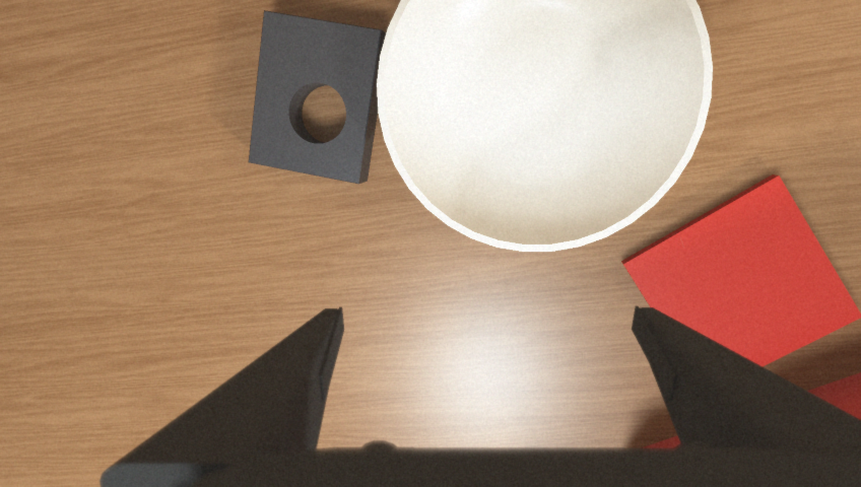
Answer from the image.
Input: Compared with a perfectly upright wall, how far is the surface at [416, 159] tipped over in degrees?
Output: 35 degrees.
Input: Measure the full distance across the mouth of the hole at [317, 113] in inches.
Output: 1 inch.
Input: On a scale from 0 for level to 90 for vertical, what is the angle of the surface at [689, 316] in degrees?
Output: 0 degrees.
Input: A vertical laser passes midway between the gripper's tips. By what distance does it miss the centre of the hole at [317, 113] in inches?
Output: 4 inches.
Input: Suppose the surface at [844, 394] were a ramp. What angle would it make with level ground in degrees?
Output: 90 degrees.
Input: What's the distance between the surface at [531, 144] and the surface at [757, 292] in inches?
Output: 5 inches.
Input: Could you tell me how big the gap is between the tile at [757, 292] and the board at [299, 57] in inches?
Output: 5 inches.
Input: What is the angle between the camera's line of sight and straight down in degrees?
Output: 14 degrees.
